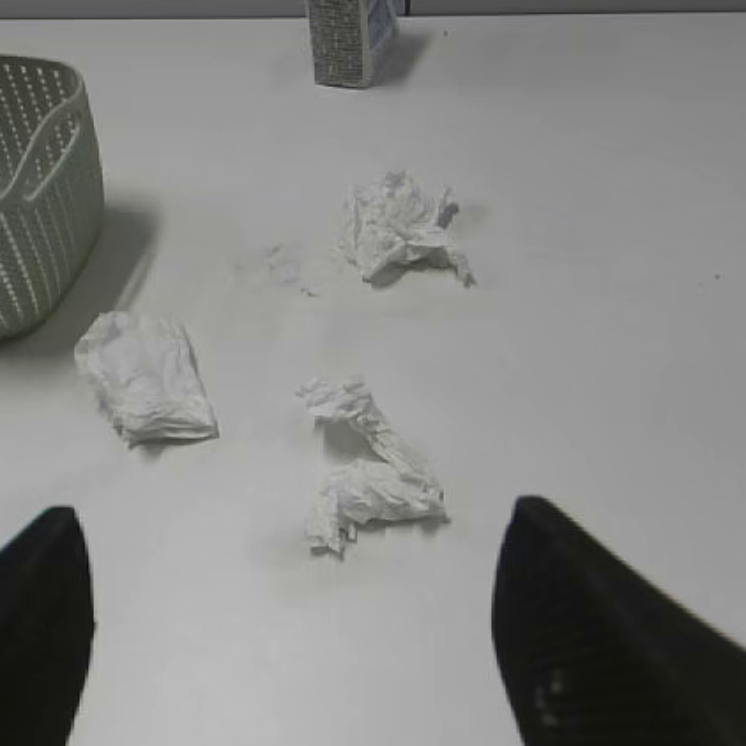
The basket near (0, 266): nearer than 6 in to the end effector's fingertips? Format: JSON
Answer: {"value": false}
